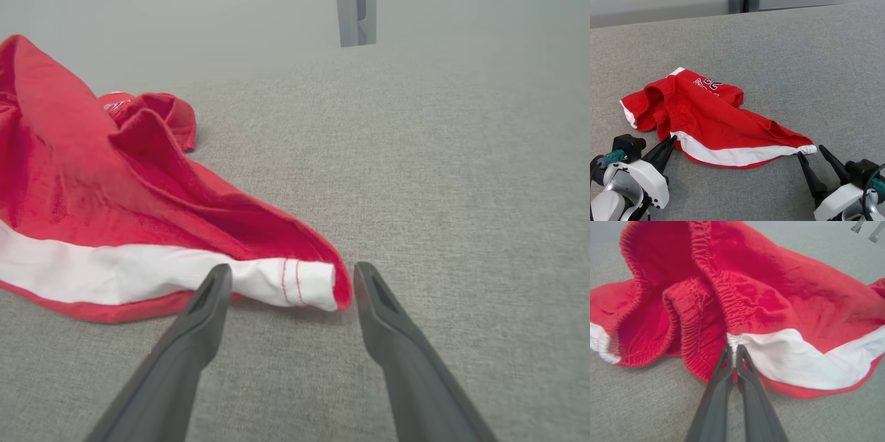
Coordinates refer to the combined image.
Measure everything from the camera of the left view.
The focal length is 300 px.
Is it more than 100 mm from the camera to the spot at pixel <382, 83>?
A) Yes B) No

A)

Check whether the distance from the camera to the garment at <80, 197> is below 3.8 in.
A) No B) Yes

A)

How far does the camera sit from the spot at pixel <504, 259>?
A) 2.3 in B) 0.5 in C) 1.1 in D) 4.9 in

D)

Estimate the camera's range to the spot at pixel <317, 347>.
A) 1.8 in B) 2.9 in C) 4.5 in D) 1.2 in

C)

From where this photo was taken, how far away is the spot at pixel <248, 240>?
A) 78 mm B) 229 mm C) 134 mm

C)

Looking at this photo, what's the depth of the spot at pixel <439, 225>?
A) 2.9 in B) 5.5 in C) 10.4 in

B)

